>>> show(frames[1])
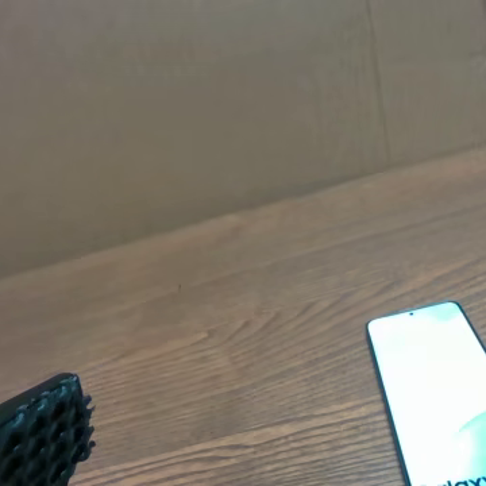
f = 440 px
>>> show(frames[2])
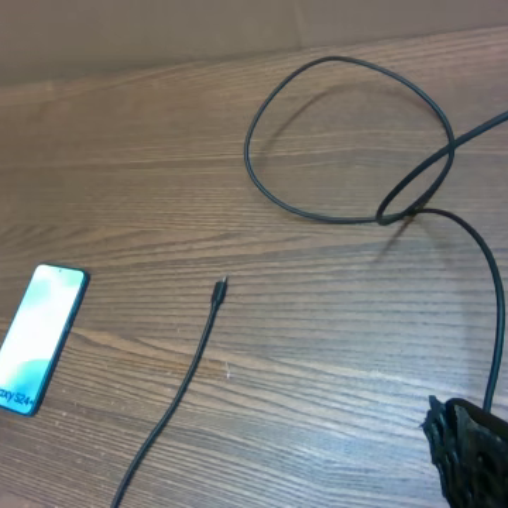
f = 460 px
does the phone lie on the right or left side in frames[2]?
Left.
